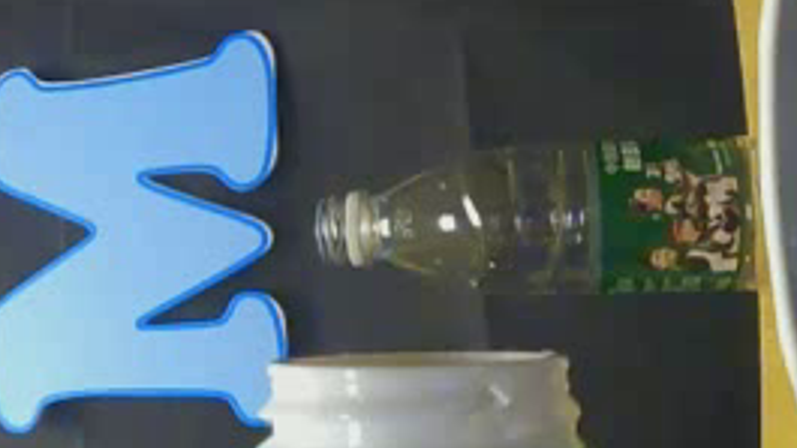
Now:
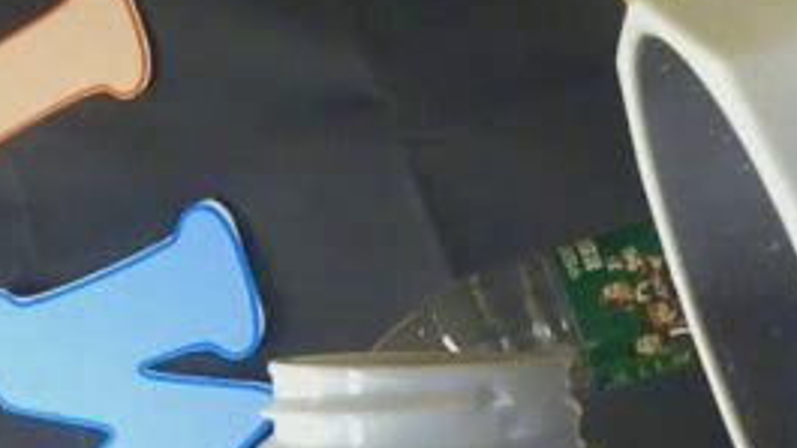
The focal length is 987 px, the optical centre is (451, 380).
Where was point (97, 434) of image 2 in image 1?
[79, 230]
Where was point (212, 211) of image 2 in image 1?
[254, 43]
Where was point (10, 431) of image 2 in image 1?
out of view
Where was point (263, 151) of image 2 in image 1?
out of view
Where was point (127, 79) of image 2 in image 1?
out of view
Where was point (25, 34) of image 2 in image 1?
out of view
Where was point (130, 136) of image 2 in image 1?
out of view
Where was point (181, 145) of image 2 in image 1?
out of view
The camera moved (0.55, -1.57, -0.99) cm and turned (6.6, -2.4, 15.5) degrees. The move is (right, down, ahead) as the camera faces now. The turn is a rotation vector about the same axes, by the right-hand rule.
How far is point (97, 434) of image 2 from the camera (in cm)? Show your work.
Match in image 1: (79, 230)
Lens distortion: too large to triangulate
Depth ≈ 86.7 cm
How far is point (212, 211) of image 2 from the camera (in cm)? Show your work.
Match in image 1: (254, 43)
Lens distortion: too large to triangulate
Depth ≈ 86.6 cm
